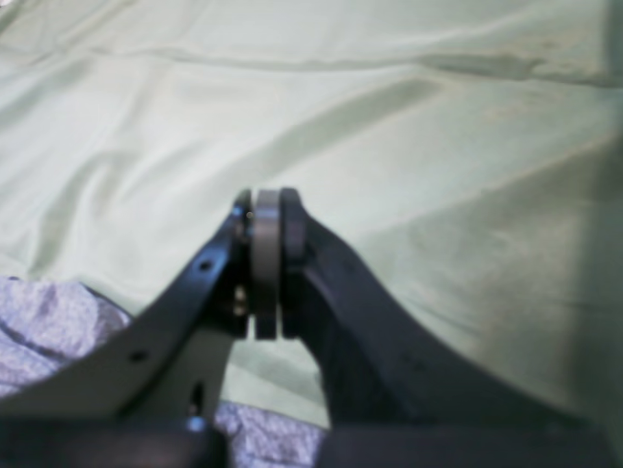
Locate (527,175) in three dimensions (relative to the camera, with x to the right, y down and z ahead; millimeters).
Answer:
(129, -35, 228)

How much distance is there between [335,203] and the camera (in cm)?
24.5

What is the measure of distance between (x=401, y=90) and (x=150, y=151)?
0.212 metres

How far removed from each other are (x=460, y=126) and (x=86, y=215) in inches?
11.72

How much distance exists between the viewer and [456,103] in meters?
0.260

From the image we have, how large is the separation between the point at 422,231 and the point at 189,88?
0.806 ft

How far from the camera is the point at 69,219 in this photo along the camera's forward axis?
11.28 inches

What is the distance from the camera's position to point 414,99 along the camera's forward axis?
0.878ft

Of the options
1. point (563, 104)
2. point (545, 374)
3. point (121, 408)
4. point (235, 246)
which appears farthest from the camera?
point (563, 104)

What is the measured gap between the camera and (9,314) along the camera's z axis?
25.2 cm

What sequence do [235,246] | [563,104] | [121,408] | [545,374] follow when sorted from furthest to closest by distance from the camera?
[563,104]
[545,374]
[235,246]
[121,408]

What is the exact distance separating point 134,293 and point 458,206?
0.742 ft

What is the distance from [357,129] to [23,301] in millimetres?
288

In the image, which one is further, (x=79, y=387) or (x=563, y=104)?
(x=563, y=104)

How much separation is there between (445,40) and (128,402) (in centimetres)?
31.8

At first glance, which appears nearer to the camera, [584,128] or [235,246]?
[235,246]

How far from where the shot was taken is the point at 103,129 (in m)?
0.324

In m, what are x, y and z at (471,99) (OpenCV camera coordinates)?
(0.109, -0.093, 0.258)

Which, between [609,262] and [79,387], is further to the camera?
[609,262]

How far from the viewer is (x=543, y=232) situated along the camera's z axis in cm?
21.3

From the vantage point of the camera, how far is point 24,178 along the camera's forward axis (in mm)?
319

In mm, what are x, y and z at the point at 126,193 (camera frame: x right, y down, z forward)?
(-156, -34, 285)

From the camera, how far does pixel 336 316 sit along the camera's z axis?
0.071 meters
